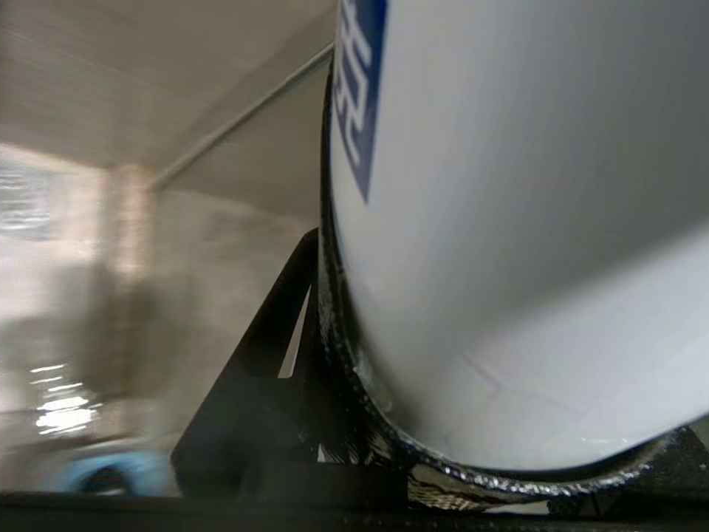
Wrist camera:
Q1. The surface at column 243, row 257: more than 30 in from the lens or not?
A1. Yes.

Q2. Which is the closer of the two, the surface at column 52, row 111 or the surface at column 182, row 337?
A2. The surface at column 52, row 111.

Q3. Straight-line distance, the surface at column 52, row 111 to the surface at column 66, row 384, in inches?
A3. Around 15.2 in.

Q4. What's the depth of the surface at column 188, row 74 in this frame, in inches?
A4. Around 21.3 in.

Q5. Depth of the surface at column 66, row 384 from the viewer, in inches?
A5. Around 28.3 in.

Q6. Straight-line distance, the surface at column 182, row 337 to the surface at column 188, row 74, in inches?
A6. Around 17.5 in.

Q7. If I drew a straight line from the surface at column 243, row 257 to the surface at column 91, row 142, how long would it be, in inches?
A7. Around 12.7 in.

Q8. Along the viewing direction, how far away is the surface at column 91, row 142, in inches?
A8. Around 27.8 in.

